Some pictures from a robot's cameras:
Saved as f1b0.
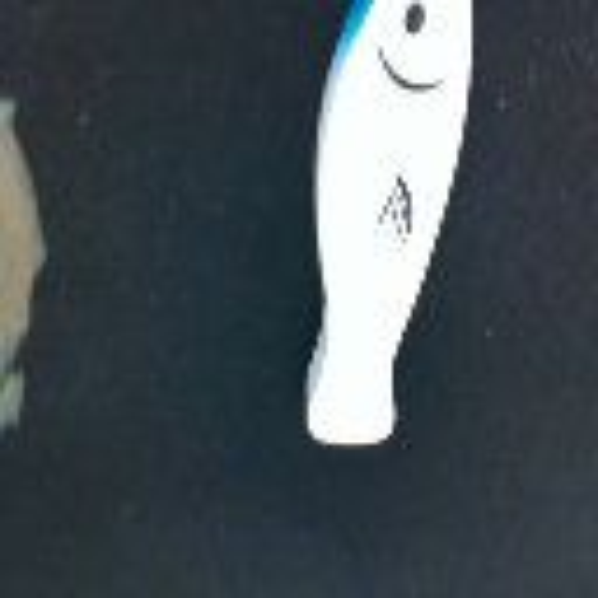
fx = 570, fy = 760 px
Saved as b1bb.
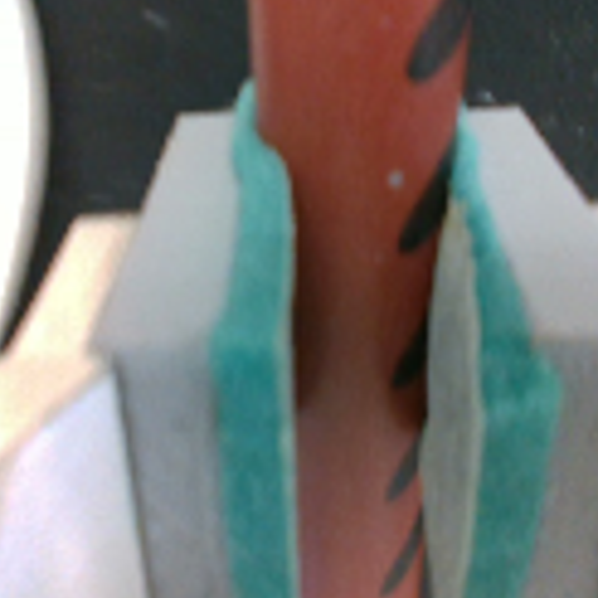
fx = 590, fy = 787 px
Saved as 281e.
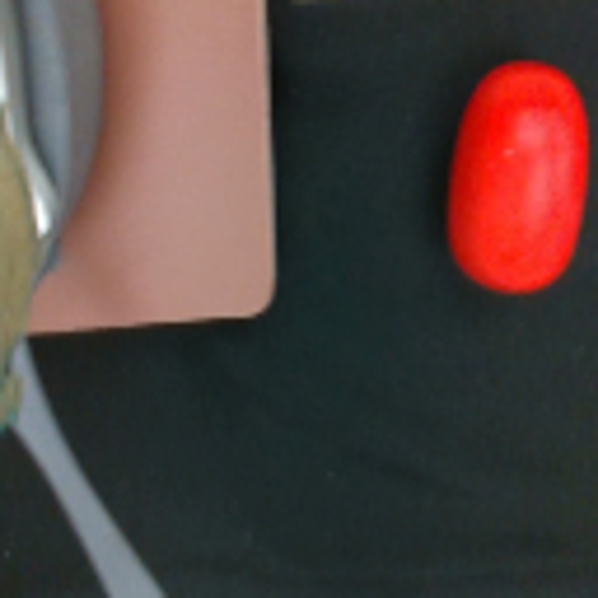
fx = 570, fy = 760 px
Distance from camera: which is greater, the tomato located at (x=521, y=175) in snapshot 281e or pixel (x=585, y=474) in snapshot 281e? My answer is pixel (x=585, y=474) in snapshot 281e.
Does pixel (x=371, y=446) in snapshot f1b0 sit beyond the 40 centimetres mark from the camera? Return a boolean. False
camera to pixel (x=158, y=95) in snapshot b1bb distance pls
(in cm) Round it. Its depth is about 20 centimetres.
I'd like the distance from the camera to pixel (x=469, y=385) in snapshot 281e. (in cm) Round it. I'd estimate 27 centimetres.
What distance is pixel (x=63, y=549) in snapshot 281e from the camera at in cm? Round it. That's 29 centimetres.
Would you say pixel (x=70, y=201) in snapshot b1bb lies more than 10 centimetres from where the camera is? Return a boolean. True
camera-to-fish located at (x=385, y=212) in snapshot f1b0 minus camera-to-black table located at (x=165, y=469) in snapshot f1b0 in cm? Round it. Something like -5 centimetres.
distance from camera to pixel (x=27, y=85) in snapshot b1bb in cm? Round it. Pixel (x=27, y=85) in snapshot b1bb sits about 19 centimetres away.
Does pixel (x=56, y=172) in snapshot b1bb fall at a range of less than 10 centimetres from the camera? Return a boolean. False
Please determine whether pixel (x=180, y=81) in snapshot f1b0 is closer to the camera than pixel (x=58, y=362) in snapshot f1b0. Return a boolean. True
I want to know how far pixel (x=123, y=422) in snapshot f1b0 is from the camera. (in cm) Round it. Around 17 centimetres.
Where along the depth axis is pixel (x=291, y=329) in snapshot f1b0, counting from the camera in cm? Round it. Close to 16 centimetres.
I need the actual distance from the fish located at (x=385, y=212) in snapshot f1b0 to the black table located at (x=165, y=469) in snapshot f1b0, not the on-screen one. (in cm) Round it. About 9 centimetres apart.
